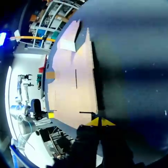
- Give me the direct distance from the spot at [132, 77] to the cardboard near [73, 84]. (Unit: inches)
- I'd say 4.9 in.
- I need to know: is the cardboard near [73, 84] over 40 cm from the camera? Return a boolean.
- false
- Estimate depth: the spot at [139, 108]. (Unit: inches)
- Somewhere near 2.2 in.
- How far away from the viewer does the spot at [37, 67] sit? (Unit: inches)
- 113.5 in or so.
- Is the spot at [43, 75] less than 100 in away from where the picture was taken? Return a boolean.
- true
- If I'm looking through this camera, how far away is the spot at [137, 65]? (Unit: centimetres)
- 6.0 cm from the camera.
